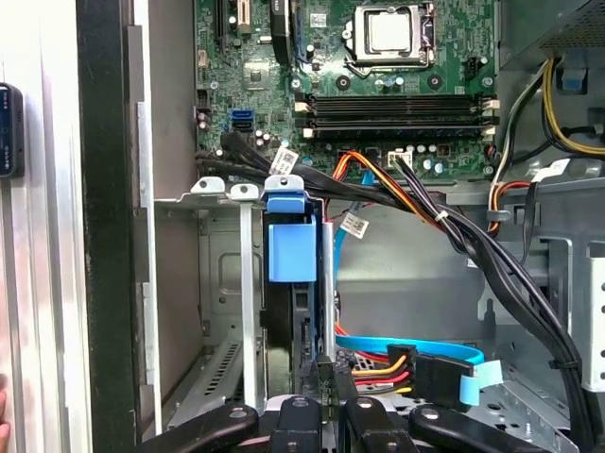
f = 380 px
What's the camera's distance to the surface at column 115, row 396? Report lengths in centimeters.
15.4 centimeters
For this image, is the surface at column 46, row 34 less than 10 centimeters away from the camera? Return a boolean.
false
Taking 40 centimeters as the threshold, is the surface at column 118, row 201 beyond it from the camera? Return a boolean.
false
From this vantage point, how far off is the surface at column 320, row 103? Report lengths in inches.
11.7 inches
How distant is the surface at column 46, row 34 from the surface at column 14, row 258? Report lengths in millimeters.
198 millimeters
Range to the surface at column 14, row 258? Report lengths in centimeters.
32.8 centimeters
